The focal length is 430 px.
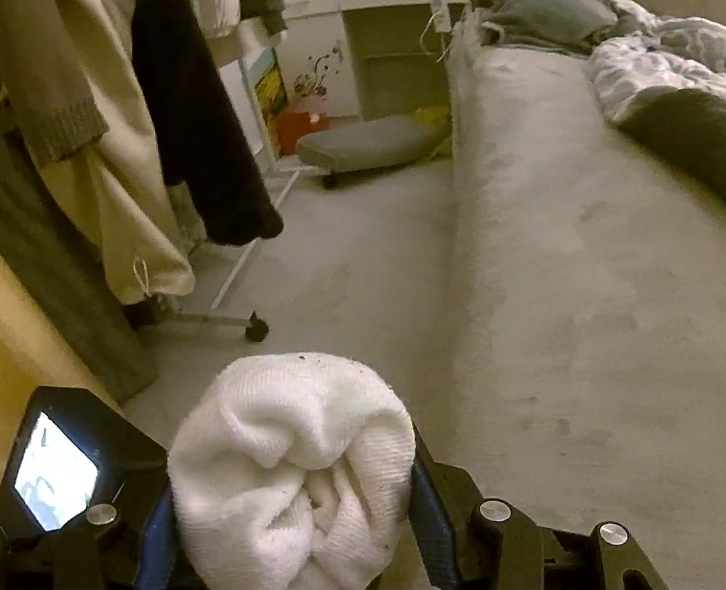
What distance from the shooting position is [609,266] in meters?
0.272

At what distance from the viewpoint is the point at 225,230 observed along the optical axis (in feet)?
2.043

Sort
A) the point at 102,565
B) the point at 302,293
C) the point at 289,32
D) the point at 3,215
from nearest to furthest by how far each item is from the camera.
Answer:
the point at 102,565 < the point at 3,215 < the point at 302,293 < the point at 289,32

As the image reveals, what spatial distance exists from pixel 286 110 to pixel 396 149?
1.782ft

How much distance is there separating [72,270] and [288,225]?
2.228 feet

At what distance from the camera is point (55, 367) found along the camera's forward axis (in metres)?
0.535

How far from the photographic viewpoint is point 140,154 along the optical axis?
1.525 feet

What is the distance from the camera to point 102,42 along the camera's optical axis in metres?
0.342

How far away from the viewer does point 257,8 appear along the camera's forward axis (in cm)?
82.4

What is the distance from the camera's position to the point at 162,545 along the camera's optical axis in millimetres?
71

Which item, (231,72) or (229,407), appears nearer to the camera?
(229,407)

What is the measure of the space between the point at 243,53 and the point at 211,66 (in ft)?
2.057

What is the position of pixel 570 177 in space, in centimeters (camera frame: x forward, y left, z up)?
(37.6, -21.0, 11.8)

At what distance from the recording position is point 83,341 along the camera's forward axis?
25.25 inches

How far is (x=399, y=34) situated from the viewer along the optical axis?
57.07 inches

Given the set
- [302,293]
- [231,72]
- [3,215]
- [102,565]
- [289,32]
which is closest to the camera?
[102,565]

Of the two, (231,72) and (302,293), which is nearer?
(302,293)

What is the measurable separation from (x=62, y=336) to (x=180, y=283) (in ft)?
0.890

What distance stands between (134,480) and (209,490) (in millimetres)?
18

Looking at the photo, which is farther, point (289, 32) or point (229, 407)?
point (289, 32)

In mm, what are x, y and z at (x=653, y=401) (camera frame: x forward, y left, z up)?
(187, -162, -53)

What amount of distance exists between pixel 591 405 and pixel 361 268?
0.827 meters

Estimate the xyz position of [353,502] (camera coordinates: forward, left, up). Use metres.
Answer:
(0.093, 0.001, -0.050)
